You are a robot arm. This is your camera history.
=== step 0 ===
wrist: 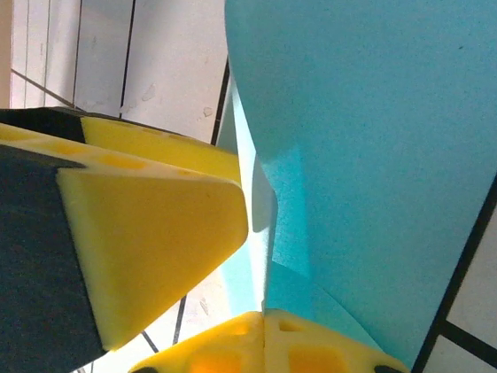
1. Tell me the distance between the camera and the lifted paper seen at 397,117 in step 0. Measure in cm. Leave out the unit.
8.8
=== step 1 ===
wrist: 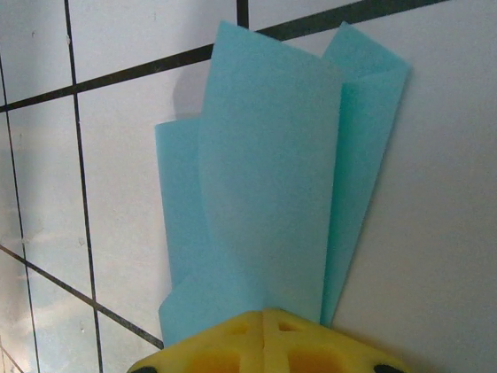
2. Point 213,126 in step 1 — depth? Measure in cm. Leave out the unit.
9.7
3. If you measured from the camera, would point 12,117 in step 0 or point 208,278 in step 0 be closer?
point 12,117 in step 0
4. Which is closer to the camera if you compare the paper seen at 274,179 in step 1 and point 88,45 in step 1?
paper seen at 274,179 in step 1
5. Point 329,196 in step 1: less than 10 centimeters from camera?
yes
